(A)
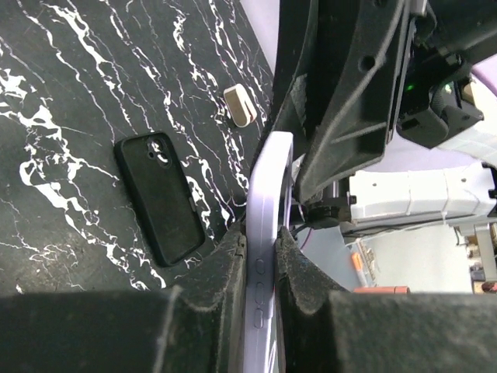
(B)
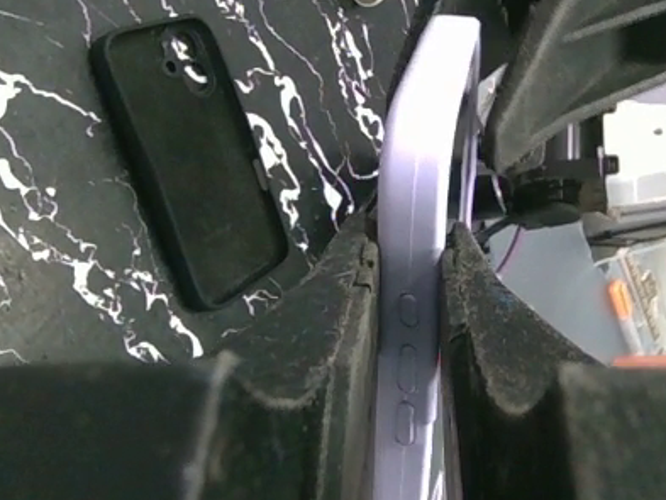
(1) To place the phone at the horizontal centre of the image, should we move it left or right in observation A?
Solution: right
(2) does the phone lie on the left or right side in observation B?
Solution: left
